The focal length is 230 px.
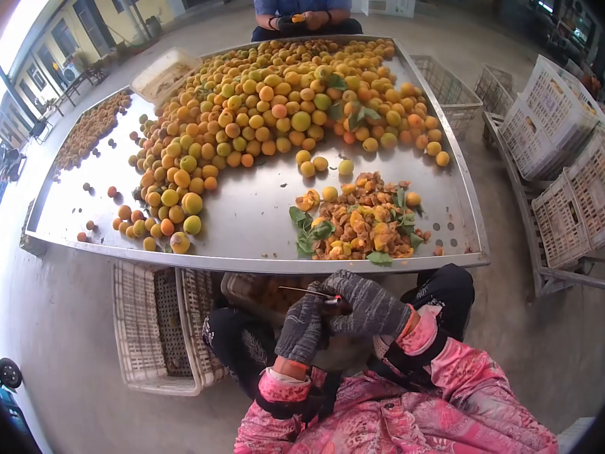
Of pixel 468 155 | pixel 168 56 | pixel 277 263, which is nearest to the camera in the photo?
pixel 277 263

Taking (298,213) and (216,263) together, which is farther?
(298,213)

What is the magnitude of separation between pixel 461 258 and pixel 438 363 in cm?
21.3

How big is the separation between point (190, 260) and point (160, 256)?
78 mm

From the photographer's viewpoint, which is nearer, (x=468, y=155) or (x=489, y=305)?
(x=489, y=305)

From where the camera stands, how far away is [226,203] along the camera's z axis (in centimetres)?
54.6

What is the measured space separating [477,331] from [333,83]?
102.3cm

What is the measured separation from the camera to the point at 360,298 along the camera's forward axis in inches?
11.73

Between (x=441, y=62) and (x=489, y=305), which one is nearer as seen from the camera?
(x=489, y=305)

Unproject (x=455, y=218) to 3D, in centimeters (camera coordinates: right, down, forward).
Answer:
(36.4, -1.6, 46.6)

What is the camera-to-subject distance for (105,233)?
21.84 inches

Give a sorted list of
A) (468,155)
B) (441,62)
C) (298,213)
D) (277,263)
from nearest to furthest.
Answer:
1. (277,263)
2. (298,213)
3. (468,155)
4. (441,62)

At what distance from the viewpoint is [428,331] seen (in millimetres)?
270

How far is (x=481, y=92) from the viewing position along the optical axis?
989 mm

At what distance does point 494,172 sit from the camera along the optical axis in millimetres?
817

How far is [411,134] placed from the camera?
0.538 m

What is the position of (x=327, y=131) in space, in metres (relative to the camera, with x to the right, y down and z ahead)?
(0.070, -0.259, 0.594)

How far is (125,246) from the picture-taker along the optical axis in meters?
0.534

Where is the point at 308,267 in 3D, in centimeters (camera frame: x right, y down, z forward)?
(1.1, 7.3, 41.1)

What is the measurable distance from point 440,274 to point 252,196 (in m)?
0.447

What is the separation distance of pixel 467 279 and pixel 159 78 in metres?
1.338

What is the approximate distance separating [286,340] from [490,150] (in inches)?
50.07

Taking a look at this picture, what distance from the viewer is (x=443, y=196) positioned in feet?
1.633
